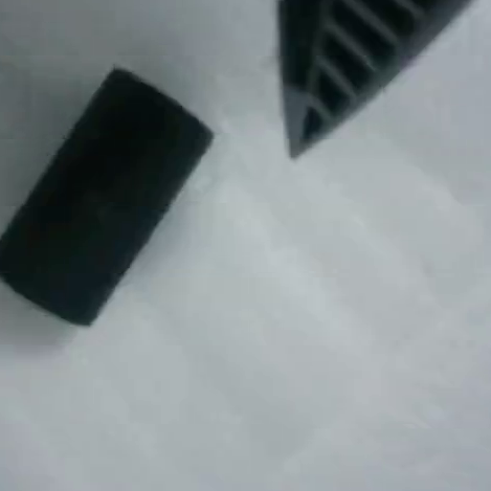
The maximum extent of the short black sleeve is roughly sixty-eight millimetres.
The estimated width of the short black sleeve is thirty-six millimetres.
